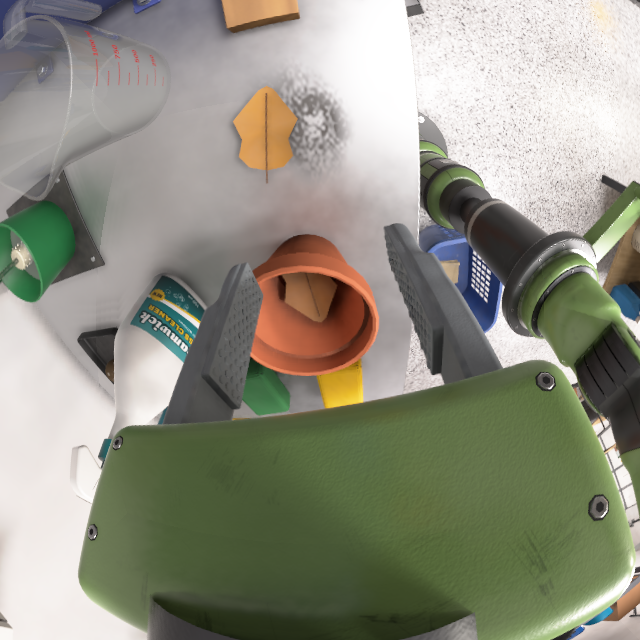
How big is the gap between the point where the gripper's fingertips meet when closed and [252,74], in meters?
0.20

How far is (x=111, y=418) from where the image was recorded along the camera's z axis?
1.700 ft

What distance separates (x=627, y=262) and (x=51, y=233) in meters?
2.25

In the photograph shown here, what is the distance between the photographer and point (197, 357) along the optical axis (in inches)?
3.54

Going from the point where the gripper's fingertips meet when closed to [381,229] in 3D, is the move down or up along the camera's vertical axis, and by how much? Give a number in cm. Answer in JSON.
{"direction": "up", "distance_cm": 6.3}

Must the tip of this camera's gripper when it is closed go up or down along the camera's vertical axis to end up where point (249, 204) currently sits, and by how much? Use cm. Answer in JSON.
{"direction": "up", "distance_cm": 8.5}

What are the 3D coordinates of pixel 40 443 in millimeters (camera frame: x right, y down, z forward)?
(-509, 225, 304)

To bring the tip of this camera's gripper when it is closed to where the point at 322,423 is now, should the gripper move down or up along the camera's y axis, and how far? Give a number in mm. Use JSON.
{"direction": "down", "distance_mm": 51}

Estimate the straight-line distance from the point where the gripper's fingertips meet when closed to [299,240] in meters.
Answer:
0.14

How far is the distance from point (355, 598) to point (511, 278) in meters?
0.36

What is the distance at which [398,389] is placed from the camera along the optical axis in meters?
0.48

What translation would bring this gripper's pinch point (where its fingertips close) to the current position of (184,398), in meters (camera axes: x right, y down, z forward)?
(-0.040, 0.056, -0.065)

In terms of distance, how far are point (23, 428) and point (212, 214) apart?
0.50 metres

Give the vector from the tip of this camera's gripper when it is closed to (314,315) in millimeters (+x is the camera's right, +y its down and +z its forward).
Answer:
(-5, 28, 162)

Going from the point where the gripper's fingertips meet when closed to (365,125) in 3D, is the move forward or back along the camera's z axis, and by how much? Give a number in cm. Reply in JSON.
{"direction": "forward", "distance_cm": 7.3}

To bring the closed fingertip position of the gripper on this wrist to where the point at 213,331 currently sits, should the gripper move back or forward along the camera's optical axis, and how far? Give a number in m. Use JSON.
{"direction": "back", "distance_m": 0.044}

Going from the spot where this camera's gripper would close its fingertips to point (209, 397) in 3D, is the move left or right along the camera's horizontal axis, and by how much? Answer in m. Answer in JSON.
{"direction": "left", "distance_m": 0.036}

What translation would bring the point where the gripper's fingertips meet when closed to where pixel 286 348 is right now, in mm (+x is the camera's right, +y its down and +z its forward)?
(-34, 62, 146)

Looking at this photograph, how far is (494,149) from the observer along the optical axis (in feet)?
3.04

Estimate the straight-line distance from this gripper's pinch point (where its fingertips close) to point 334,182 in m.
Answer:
0.15
